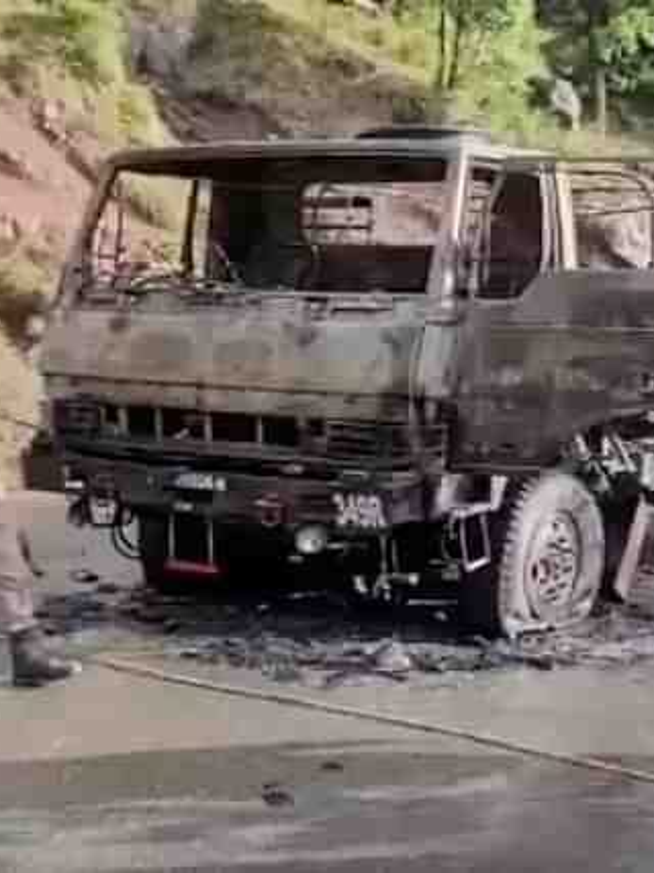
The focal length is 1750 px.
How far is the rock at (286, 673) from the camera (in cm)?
759.8
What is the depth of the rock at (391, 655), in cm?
773.4
